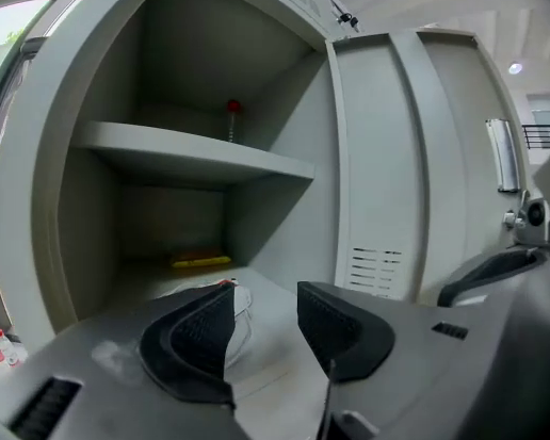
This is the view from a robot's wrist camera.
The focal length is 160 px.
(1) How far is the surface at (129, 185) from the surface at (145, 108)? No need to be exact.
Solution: 22 centimetres
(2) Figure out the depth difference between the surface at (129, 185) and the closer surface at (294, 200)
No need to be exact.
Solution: 5 centimetres
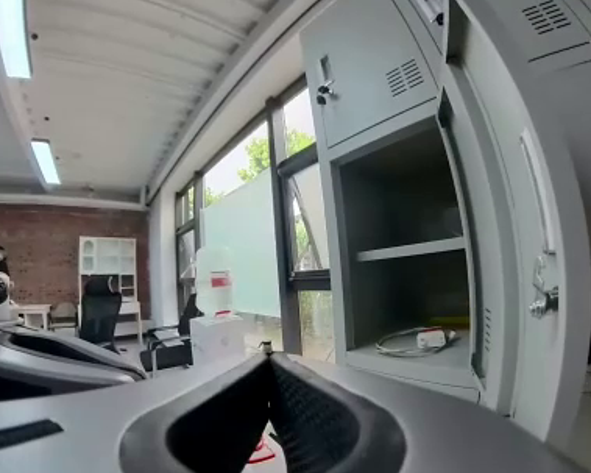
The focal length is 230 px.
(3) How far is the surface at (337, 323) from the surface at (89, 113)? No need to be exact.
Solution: 305 centimetres
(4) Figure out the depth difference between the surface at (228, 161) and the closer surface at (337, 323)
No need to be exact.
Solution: 205 centimetres
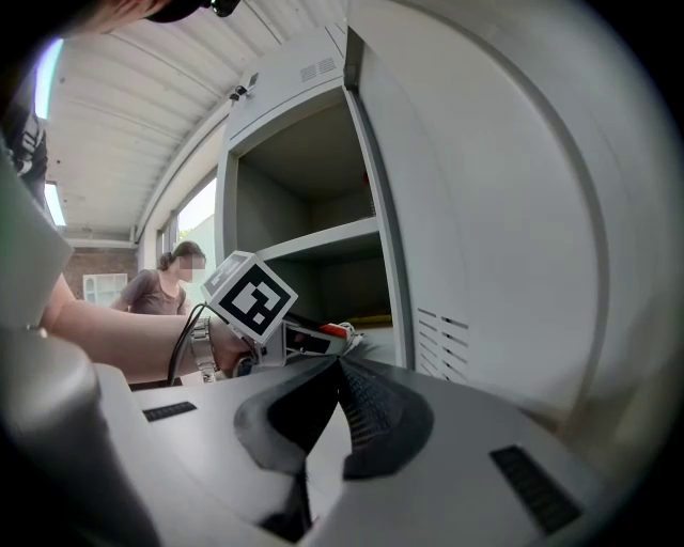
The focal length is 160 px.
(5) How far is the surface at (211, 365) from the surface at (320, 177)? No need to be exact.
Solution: 48 centimetres
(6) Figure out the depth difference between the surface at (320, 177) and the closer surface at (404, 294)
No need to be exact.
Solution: 27 centimetres
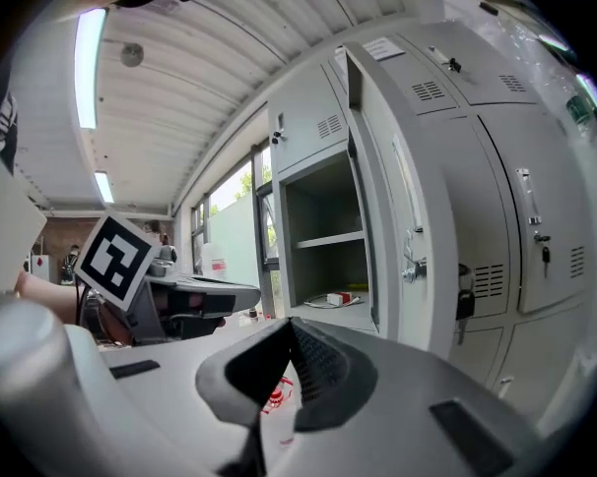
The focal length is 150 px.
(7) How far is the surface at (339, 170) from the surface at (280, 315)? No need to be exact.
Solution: 151 centimetres
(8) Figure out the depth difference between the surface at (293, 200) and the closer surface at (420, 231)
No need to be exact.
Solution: 42 centimetres
